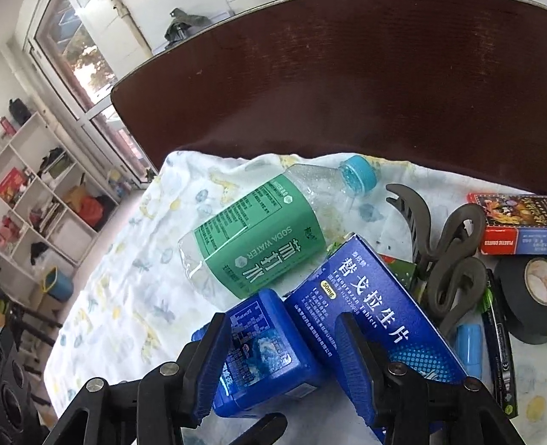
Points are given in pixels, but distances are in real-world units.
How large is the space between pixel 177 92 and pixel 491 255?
31.9cm

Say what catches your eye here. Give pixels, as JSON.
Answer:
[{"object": "window", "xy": [72, 44]}]

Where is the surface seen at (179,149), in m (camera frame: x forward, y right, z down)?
(0.330, -0.126, -0.101)

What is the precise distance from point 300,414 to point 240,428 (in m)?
0.043

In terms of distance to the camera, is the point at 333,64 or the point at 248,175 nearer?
the point at 333,64

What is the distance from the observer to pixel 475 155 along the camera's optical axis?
0.485 ft

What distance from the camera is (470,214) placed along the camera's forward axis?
12.8 cm

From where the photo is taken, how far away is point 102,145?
1.675 m

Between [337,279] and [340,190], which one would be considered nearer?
[337,279]

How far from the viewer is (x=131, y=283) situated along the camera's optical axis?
25.7cm

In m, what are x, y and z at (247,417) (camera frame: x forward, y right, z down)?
(0.111, -0.015, 0.102)

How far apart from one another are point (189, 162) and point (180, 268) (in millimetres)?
142

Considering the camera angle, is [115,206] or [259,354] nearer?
[259,354]

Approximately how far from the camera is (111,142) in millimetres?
1651

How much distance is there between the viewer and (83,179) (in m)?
1.738

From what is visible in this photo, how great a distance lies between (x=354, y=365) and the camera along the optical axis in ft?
0.264

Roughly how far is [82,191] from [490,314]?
93.90 inches

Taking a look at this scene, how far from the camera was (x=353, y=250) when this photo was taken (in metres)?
0.124
